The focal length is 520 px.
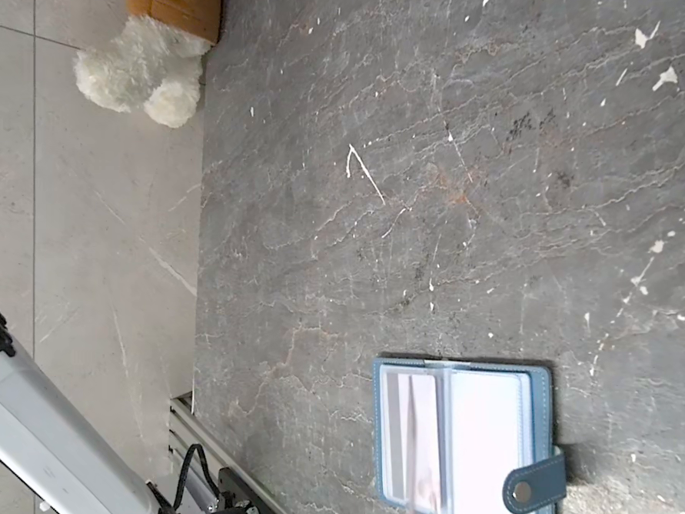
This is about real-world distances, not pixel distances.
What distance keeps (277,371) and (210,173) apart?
0.936 feet

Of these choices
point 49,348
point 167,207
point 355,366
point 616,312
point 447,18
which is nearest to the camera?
point 616,312

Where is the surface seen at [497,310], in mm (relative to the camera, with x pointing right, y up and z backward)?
(95, -31, -306)

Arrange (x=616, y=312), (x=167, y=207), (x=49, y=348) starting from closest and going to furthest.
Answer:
1. (x=616, y=312)
2. (x=49, y=348)
3. (x=167, y=207)

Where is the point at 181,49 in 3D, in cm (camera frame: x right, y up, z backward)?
(-18.1, 21.9, -66.2)

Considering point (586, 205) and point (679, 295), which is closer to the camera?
point (679, 295)

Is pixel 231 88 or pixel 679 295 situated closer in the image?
pixel 679 295

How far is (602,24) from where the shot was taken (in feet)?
0.862

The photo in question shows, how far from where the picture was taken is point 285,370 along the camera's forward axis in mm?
525

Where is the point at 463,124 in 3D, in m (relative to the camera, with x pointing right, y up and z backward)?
(0.080, 0.079, -0.339)

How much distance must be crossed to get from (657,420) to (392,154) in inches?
9.98

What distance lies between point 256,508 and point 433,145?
0.404 m

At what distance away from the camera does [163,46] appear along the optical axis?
639 millimetres

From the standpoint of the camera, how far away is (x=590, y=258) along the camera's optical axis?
0.846 ft

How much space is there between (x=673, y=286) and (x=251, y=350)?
46.0cm

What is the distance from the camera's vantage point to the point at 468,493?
11.96 inches

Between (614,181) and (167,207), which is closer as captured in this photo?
(614,181)

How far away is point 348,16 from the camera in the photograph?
45.7cm

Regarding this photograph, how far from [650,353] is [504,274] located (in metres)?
0.097

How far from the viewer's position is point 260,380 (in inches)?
22.62

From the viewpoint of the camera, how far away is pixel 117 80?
62.5 centimetres

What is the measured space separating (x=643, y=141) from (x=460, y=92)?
0.432 feet

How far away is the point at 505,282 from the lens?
0.303 metres
